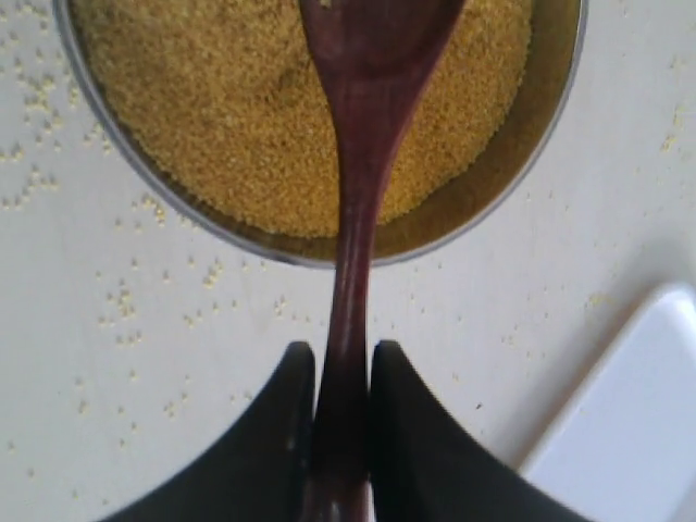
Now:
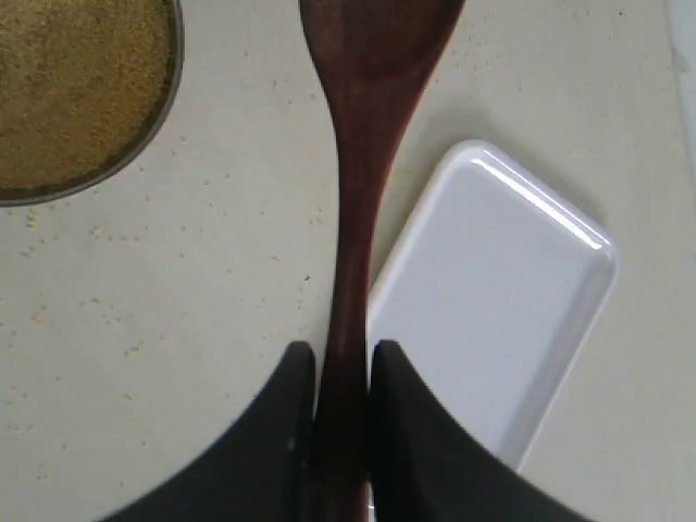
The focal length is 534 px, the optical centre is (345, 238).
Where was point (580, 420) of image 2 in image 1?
out of view
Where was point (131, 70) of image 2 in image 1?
[450, 129]
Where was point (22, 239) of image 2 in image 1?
[194, 298]
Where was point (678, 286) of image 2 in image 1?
out of view
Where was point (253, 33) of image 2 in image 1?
hidden
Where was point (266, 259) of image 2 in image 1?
[446, 376]
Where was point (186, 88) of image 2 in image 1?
hidden
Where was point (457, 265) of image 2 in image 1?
[621, 420]
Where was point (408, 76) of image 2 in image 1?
moved
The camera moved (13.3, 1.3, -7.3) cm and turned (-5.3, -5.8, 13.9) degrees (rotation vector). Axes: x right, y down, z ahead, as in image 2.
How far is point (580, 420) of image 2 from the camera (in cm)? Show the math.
Same point in image 1: out of view, so can't triangulate
Depth ≈ 46.4 cm
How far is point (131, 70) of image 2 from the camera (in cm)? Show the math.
Same point in image 1: (450, 129)
Lens distortion: small
Without the rotation = (450, 129) rotated by (5.3, 5.8, -13.9) degrees = (473, 44)
Parallax in x = 473 - 131 = 342 px
Pixels from centre = 473 - 345 = 128 px
Depth = (focal length × move right - pixels from centre × move ahead) / parallax = (534 × 13.3 - 128 × (-7.3)) / 342 = (7102.2 - (-934.4)) / 342 = 8036.6 / 342 = 23.5 cm
